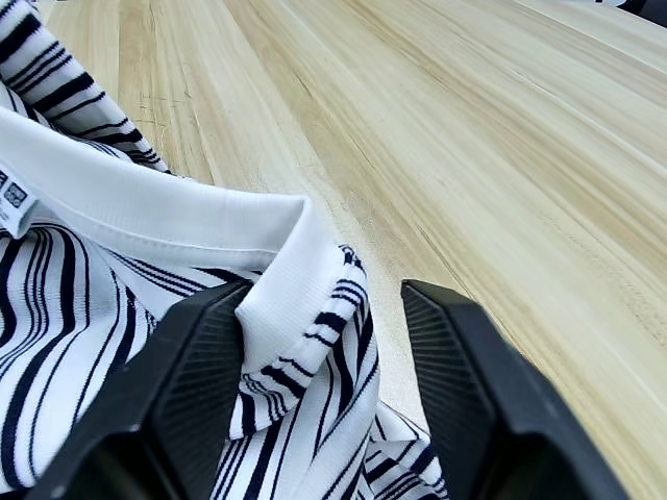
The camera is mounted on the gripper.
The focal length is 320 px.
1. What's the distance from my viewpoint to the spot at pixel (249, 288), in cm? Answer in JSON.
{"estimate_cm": 8.8}
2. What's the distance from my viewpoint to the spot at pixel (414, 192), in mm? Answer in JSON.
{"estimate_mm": 229}
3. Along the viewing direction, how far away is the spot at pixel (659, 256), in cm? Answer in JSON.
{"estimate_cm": 20.6}
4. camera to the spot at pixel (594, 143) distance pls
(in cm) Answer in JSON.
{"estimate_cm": 29.6}
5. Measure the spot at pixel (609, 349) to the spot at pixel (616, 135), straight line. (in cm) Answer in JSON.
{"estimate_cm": 26.9}
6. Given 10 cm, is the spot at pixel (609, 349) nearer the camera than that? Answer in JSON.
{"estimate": false}
